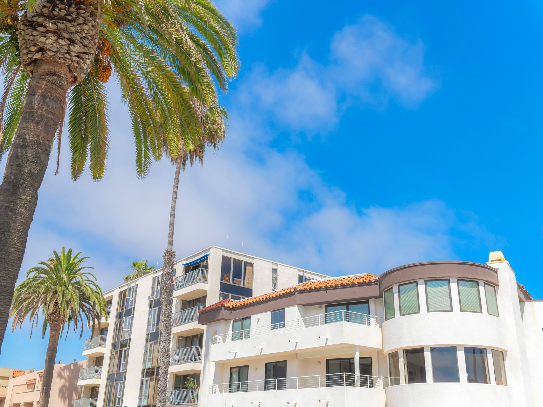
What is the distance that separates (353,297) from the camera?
91.0 feet

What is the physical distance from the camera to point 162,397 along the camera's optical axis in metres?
29.9

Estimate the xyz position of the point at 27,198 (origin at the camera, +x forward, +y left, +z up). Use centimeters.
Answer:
(983, 479, 11)

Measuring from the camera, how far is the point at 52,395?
57014 mm

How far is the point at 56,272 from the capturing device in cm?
4060

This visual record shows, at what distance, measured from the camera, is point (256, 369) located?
31.2 m

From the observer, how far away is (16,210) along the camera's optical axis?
9.58 m

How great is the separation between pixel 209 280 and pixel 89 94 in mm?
24352

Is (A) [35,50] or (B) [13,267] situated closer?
(B) [13,267]

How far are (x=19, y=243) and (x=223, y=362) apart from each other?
25.9 m

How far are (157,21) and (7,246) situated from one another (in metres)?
7.34

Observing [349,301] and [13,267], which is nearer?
[13,267]

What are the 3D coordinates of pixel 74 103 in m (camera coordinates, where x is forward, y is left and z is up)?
(16.01, 6.29, 3.21)

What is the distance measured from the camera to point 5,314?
9.13 meters

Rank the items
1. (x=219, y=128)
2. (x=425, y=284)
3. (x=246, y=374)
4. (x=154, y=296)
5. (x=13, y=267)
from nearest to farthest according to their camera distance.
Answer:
(x=13, y=267) < (x=425, y=284) < (x=246, y=374) < (x=219, y=128) < (x=154, y=296)

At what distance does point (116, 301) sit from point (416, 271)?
3653 centimetres

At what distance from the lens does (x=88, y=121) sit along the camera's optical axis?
16.4 metres

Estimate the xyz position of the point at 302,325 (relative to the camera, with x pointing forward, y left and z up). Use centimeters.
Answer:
(2931, -180, -718)

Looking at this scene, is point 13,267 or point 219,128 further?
point 219,128

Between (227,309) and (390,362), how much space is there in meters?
12.9

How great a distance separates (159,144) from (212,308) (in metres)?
20.3

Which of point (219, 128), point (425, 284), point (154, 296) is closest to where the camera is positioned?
point (425, 284)

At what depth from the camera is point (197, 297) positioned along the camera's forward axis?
40.5 meters
